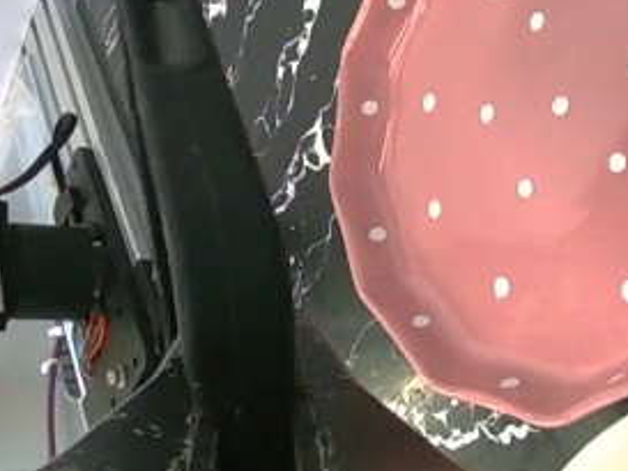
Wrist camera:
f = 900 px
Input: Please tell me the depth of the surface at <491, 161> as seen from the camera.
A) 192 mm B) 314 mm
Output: B
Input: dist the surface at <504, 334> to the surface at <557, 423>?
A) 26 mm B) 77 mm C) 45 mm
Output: C
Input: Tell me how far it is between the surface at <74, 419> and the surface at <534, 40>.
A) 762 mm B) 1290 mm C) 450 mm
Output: C
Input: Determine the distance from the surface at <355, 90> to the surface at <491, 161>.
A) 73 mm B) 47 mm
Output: A
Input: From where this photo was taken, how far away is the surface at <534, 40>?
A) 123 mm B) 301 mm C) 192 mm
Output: B
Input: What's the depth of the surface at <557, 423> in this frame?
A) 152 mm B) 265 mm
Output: B
